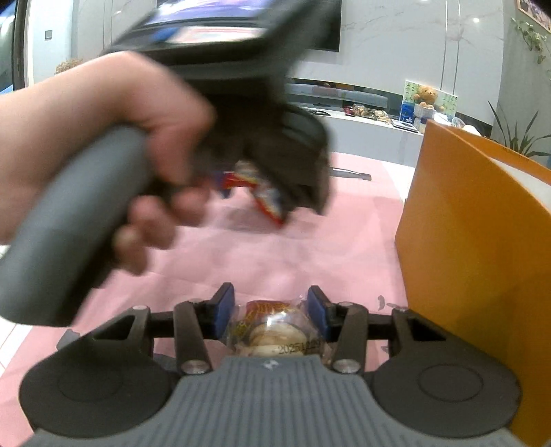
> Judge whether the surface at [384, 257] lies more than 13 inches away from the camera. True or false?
False
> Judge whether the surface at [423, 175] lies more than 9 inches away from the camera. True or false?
False
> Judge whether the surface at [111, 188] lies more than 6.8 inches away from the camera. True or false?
False
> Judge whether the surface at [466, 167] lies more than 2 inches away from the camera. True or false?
True
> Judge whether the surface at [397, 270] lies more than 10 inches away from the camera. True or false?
False
